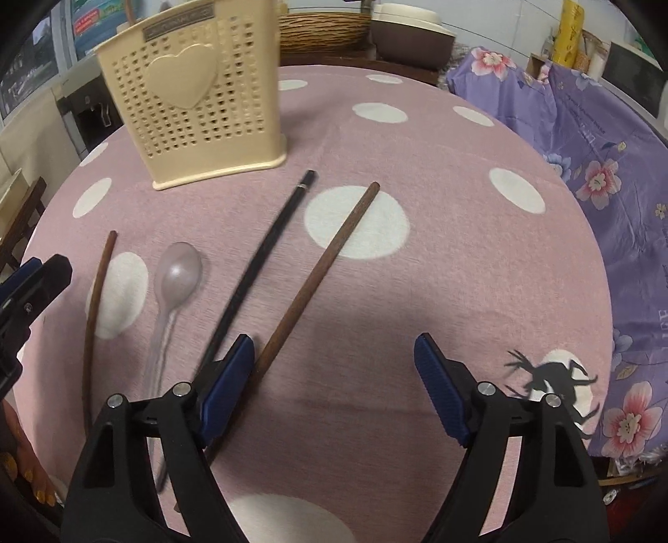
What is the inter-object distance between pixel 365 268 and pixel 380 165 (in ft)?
0.36

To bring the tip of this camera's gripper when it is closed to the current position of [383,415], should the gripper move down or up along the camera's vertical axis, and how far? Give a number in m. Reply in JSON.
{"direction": "down", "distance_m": 0.032}

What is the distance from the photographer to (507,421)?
53mm

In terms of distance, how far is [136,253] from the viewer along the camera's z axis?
15.2 cm

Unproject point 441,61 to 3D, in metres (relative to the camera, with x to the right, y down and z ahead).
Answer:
(0.285, -0.558, 0.473)

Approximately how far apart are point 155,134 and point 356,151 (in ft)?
0.59

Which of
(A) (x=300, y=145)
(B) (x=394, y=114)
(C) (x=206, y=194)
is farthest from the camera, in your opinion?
(B) (x=394, y=114)

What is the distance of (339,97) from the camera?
30.5 cm

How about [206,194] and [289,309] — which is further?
[206,194]

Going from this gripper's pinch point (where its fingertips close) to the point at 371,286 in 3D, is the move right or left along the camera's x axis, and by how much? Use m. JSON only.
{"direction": "right", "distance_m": 0.020}

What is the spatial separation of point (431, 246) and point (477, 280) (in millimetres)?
38

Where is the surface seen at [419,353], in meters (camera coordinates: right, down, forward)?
(0.038, 0.037, 0.107)

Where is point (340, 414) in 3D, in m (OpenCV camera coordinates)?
(0.002, 0.067, 0.105)

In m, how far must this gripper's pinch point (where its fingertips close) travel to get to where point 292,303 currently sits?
0.03

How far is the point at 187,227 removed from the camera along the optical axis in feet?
0.54

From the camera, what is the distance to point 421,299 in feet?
0.46

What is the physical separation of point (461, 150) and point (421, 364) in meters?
0.24

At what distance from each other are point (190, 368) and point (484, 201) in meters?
0.25

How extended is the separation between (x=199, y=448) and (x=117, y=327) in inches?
4.99

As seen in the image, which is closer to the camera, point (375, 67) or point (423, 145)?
point (423, 145)

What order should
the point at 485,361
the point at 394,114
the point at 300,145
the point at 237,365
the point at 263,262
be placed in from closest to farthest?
1. the point at 237,365
2. the point at 485,361
3. the point at 263,262
4. the point at 300,145
5. the point at 394,114

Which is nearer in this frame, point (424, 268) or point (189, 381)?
point (189, 381)

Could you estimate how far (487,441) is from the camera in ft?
0.16

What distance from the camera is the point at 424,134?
0.25 meters

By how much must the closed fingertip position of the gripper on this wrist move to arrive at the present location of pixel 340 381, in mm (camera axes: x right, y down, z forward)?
(1, 17, -15)

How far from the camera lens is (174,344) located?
4.68 inches

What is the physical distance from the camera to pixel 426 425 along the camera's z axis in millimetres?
101
